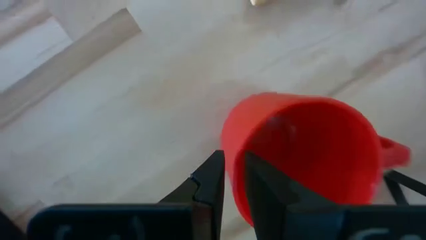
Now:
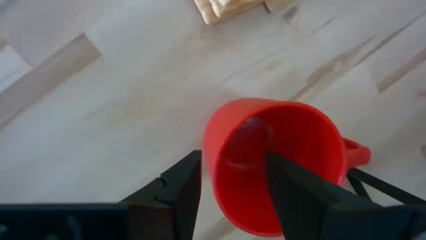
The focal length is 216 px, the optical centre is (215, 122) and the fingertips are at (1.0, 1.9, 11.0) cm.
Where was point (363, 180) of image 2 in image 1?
[402, 182]
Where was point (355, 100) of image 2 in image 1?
[402, 98]
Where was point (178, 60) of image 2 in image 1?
[218, 42]
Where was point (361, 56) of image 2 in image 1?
[413, 51]
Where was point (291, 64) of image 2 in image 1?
[337, 54]
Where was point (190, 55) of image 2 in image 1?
[229, 37]
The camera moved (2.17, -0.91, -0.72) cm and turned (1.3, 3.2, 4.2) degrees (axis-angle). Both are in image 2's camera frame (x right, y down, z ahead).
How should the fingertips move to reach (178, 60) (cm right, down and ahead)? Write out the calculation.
Match in image 1: (218, 42)
Lens distortion: small
Without the rotation = (218, 42) rotated by (-1.3, -3.2, -4.2) degrees = (200, 48)
Shift in x = 200 − 178 = 22 px
Pixels from centre = 200 − 215 = -15 px
Depth = (focal length × move right − pixels from centre × move ahead) ÷ shift = (216 × 2.17 − (-15) × (-0.72)) ÷ 22 = (468.72 − 10.8) ÷ 22 = 457.92 ÷ 22 = 20.8 cm
Right of the camera = (x − centre x) × depth ÷ focal length = (178 − 215) × 20.8 ÷ 216 = -3.6 cm
Down from the camera = (y − centre y) × depth ÷ focal length = (60 − 122) × 20.8 ÷ 216 = -6.0 cm
From the fingertips = (right, down, depth) − fingertips = (-3.6, -6.0, 20.8) − (1.0, 1.9, 11.0) = (-4.6, -7.9, 9.8) cm
Between the fingers? no
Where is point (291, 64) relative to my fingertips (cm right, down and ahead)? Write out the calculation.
Match in image 1: (337, 54)
Lens distortion: small
Without the rotation = (337, 54) rotated by (-1.3, -3.2, -4.2) degrees = (316, 53)
Shift in x = 316 − 291 = 25 px
Pixels from centre = 316 − 215 = 101 px
Depth = (focal length × move right − pixels from centre × move ahead) ÷ shift = (216 × 2.17 − 101 × (-0.72)) ÷ 25 = (468.72 − (-72.72)) ÷ 25 = 541.44 ÷ 25 = 21.7 cm
Right of the camera ≈ 7.8 cm
Down from the camera ≈ -5.8 cm
From the fingertips = (right, down, depth) − fingertips = (7.8, -5.8, 21.7) − (1.0, 1.9, 11.0) = (6.8, -7.7, 10.7) cm
Between the fingers? no
